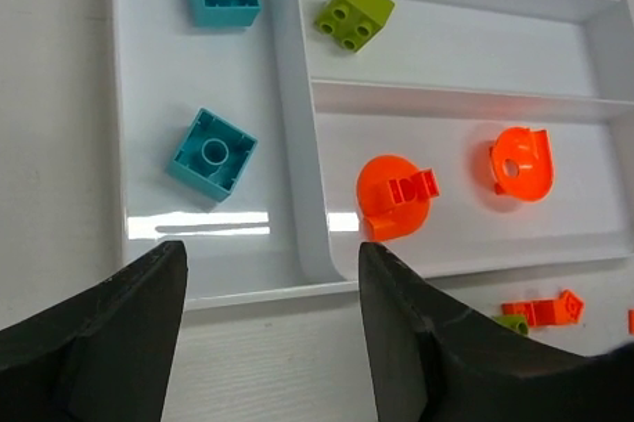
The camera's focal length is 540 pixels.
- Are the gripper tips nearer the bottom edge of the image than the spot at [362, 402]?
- No.
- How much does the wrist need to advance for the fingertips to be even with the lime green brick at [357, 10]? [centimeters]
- 17.9 centimeters.
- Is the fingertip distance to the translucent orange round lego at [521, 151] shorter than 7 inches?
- No.
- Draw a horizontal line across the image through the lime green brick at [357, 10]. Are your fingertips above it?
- No.
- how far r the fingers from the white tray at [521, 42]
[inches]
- 12.1 inches.
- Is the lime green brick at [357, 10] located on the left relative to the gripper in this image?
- No.
